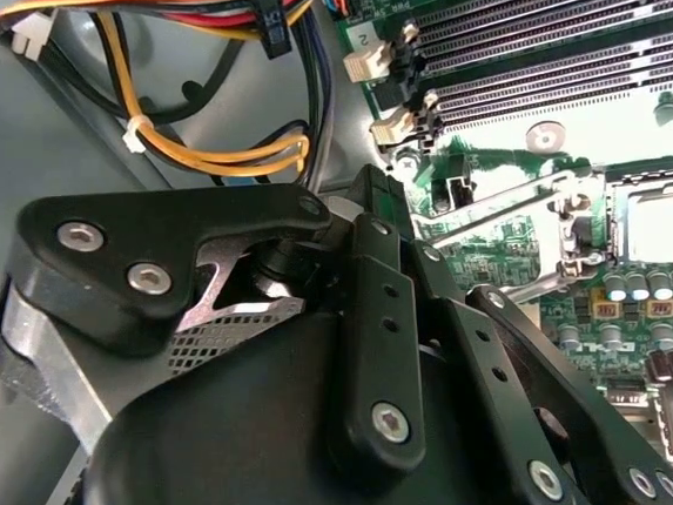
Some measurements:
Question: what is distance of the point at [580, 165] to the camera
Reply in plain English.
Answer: About 14.4 cm.

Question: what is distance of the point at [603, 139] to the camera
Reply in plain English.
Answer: About 13.6 cm.

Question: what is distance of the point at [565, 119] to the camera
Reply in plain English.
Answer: About 13.4 cm.

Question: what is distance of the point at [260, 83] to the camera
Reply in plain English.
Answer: About 16.1 cm.

